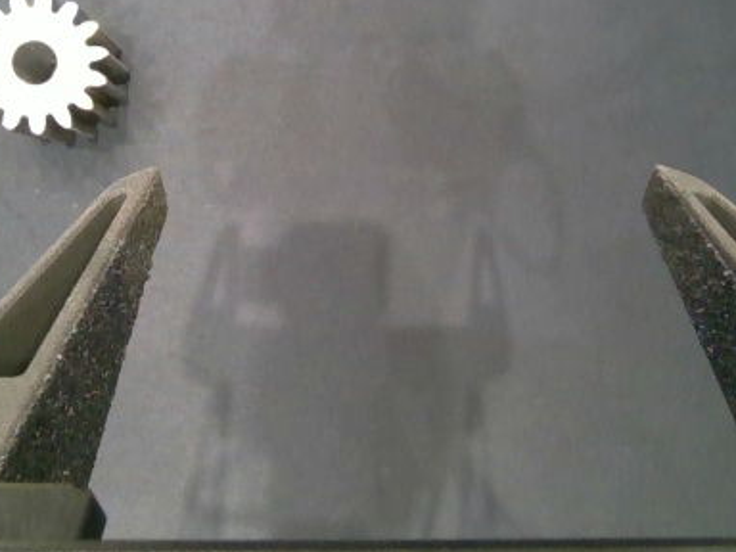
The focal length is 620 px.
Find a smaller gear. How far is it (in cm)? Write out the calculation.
Position in the image: (52, 77)
Edges: (2, 121), (83, 13)
Size in pixels = sqrt((83 - 2)^2 + (121 - 13)^2) = 135 px
Physical size ≈ 4.8 cm
Distance = focal length * physical size / size in pixels = 620 * 4.8 / 135 = 22.0 cm
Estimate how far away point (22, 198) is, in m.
0.25
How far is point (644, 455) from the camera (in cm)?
26.5
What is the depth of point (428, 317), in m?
0.26
